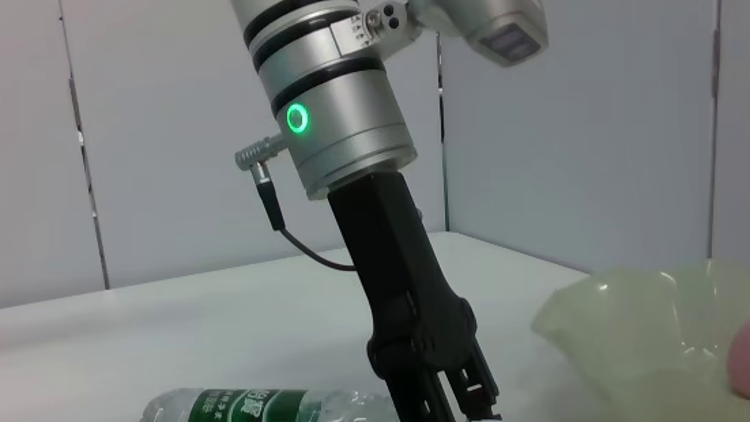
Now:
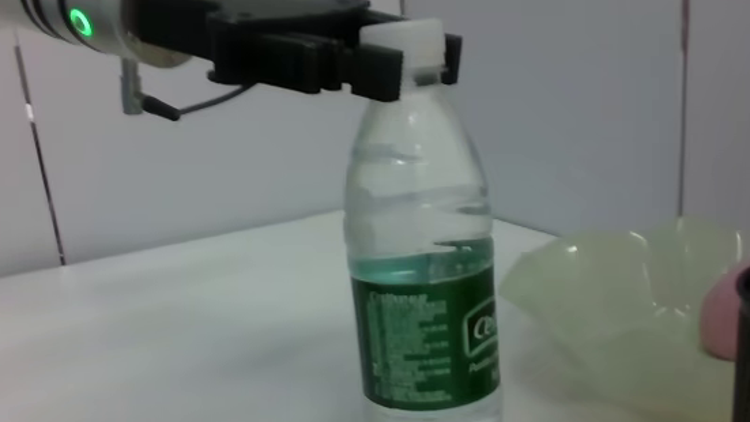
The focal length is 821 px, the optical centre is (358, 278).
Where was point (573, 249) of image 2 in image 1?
[604, 288]
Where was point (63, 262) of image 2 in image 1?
[107, 286]
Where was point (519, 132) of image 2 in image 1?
[551, 171]
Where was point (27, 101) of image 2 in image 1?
[81, 131]
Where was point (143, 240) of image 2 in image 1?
[184, 265]
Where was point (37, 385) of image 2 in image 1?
[87, 403]
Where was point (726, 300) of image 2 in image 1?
out of view
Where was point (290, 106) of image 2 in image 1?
hidden
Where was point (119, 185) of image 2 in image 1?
[163, 213]
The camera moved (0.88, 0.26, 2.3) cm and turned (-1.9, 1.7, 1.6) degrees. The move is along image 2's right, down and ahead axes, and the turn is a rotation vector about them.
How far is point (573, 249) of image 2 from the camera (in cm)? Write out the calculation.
Same point in image 1: (604, 288)
Lens distortion: small
Corrected for the turn = (604, 288) rotated by (1.9, -1.7, -1.6) degrees = (578, 254)
Shift in x = 578 − 573 = 5 px, too small to triangulate
Estimated depth ≈ 53.4 cm
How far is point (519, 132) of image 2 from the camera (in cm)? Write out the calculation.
Same point in image 1: (551, 171)
Lens distortion: small
Corrected for the turn = (551, 171) rotated by (1.9, -1.7, -1.6) degrees = (523, 139)
Shift in y = 139 − 132 = 7 px, too small to triangulate
Estimated depth ≈ 76.8 cm
